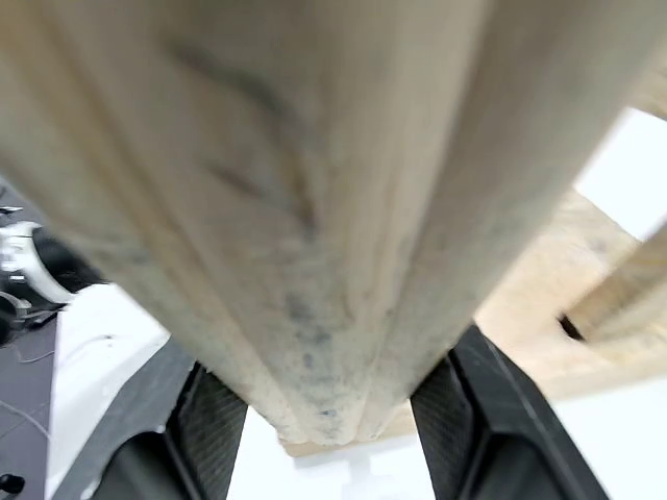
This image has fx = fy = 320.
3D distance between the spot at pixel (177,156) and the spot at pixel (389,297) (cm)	3
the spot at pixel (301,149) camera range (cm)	3
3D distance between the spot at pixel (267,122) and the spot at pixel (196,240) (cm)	2
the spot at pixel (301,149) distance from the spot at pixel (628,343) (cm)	23
